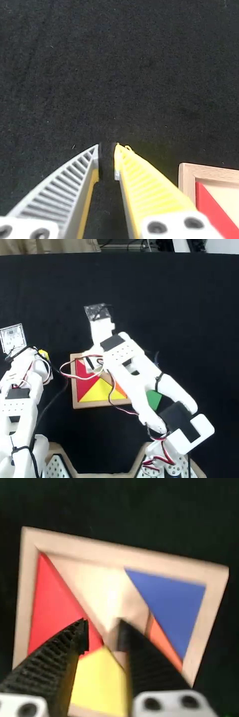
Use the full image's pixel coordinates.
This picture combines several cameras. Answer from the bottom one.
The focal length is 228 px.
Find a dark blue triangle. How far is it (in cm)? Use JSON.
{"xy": [167, 596], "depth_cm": 15.0}
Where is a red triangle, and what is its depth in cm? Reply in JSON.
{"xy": [52, 604], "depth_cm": 15.6}
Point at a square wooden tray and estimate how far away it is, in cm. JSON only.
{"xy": [122, 553], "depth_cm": 14.7}
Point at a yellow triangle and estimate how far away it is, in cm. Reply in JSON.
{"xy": [95, 679], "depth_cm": 16.6}
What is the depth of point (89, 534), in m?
0.150
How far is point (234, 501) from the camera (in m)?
0.136
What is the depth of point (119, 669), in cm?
16.2
